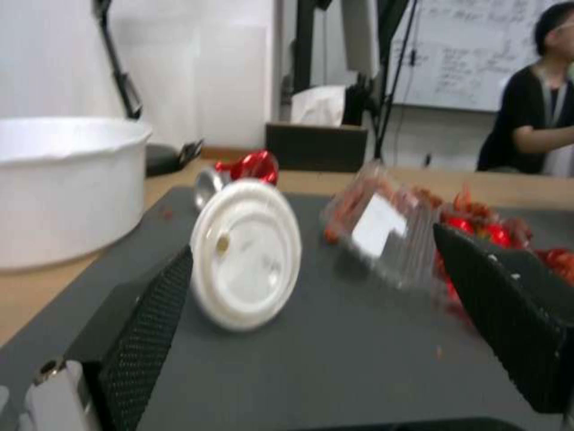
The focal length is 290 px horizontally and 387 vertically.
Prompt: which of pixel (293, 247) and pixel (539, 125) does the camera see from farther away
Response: pixel (539, 125)

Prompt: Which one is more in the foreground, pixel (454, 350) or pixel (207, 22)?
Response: pixel (454, 350)

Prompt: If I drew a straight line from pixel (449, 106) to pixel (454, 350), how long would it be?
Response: approx. 2684 mm

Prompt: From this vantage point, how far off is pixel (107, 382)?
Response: approx. 68 mm

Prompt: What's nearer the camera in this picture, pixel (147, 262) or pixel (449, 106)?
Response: pixel (147, 262)

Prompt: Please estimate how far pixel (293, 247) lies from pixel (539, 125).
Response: approx. 1906 mm

